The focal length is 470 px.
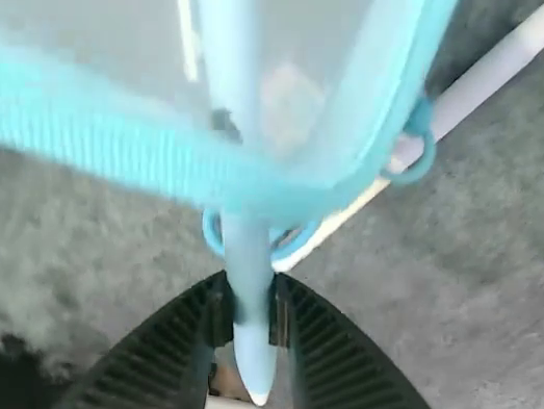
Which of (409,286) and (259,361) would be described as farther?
(409,286)

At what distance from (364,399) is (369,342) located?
0.69 inches

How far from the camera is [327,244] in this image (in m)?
0.216

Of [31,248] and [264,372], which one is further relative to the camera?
[31,248]

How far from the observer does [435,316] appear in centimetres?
23.3

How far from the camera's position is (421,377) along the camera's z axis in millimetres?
255

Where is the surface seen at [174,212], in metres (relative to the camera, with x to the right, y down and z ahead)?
(-0.044, 0.004, 0.214)

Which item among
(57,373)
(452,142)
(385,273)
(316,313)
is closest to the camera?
(316,313)

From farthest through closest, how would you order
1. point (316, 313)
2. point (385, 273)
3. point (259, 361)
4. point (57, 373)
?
point (57, 373) > point (385, 273) > point (259, 361) > point (316, 313)

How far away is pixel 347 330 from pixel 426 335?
15.0cm

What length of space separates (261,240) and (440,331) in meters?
0.155

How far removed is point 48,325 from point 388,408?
223mm

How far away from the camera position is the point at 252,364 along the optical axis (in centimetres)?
14.4

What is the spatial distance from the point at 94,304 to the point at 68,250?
0.034 meters

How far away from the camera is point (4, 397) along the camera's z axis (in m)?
0.258

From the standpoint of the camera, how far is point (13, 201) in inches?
8.58

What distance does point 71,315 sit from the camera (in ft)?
0.819

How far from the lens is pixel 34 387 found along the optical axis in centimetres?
27.0

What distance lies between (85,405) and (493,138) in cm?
17.2

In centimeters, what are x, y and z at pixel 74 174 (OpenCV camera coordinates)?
(-8.6, -1.3, 20.9)

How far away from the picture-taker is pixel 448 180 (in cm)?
19.7

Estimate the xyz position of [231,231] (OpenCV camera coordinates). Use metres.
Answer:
(-0.010, 0.007, 0.121)

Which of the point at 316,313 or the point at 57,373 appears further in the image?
the point at 57,373
